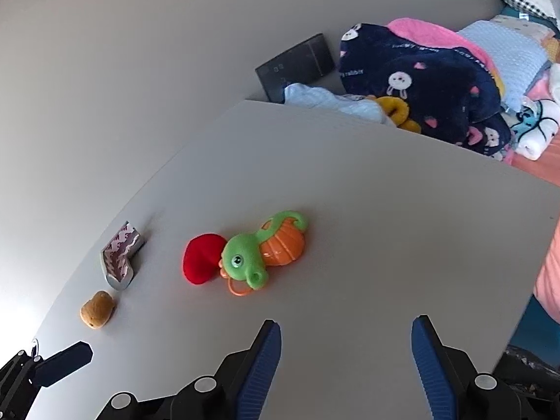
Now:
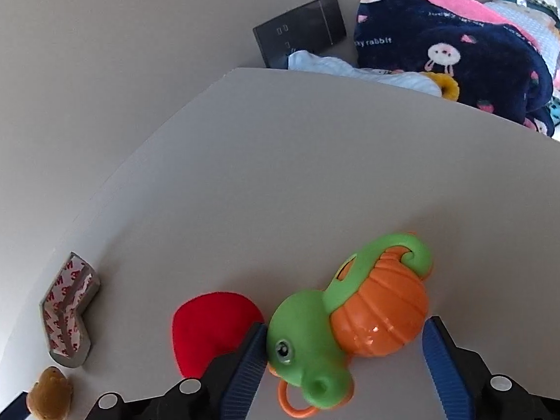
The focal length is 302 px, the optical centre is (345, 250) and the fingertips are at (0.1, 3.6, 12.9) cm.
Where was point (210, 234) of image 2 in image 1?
[212, 211]
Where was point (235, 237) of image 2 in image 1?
[225, 212]
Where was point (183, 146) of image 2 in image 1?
[200, 159]
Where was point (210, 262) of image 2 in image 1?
[210, 225]
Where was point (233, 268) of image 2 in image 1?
[223, 227]
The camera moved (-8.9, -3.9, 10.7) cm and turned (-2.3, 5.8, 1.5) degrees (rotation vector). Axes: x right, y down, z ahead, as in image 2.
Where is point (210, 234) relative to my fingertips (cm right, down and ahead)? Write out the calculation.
Same point in image 1: (212, 211)
Lens distortion: too large to triangulate
Depth by eye ≈ 17.1 cm
Right of the camera ≈ -8.3 cm
Down from the camera ≈ -0.9 cm
From the fingertips = (right, down, depth) − fingertips = (-8.3, -0.9, 17.1) − (0.1, 3.6, 12.9) = (-8.4, -4.5, 4.2) cm
Is that point where the fingertips would close? no
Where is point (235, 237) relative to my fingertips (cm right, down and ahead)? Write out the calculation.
Same point in image 1: (225, 212)
Lens distortion: too large to triangulate
Depth by eye ≈ 16.6 cm
Right of the camera ≈ -6.3 cm
Down from the camera ≈ -0.7 cm
From the fingertips = (right, down, depth) − fingertips = (-6.3, -0.7, 16.6) − (0.1, 3.6, 12.9) = (-6.4, -4.3, 3.7) cm
Is that point where the fingertips would close? no
